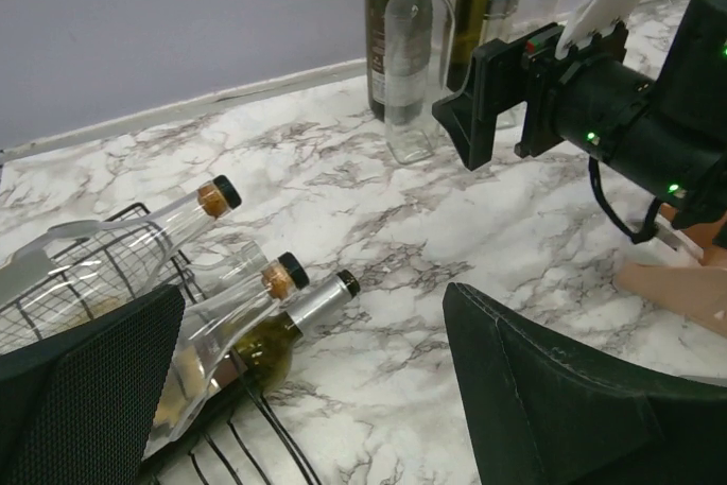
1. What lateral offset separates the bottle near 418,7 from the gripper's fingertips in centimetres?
Right: 9.1 cm
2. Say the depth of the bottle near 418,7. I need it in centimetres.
43.8 cm
